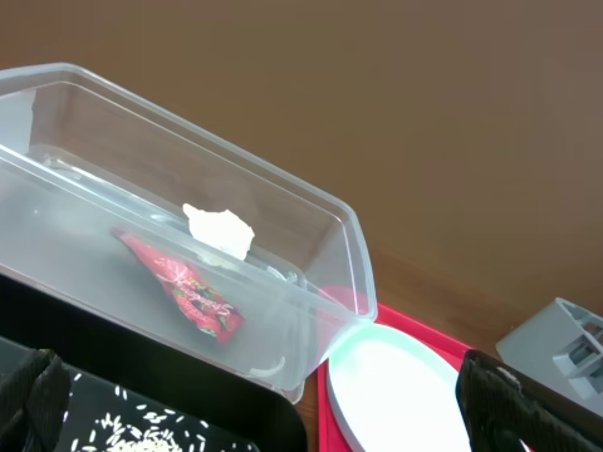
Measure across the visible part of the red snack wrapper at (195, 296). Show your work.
Physical size ≈ 9.4 cm
Endpoints: (137, 238), (233, 334)
Apparent size = √((233 - 137)² + (334 - 238)²) = 136 px
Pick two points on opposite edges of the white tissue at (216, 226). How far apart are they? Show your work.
Physical size ≈ 6.9 cm
Endpoints: (183, 211), (251, 242)
Apparent size = √((251 - 183)² + (242 - 211)²) = 75 px
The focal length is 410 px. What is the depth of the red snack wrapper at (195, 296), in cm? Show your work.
Distance from the camera = focal length × physical size / apparent size = 410 × 9.4 / 136 = 28.3 cm
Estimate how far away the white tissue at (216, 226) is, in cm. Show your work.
Distance from the camera = focal length × physical size / apparent size = 410 × 6.9 / 75 = 37.7 cm
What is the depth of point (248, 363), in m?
0.296
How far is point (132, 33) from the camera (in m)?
0.539
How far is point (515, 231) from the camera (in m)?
0.638
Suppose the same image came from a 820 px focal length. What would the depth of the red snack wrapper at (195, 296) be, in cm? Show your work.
Distance from the camera = focal length × physical size / apparent size = 820 × 9.4 / 136 = 56.7 cm
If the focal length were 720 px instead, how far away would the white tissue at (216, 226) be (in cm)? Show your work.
Distance from the camera = focal length × physical size / apparent size = 720 × 6.9 / 75 = 66.2 cm
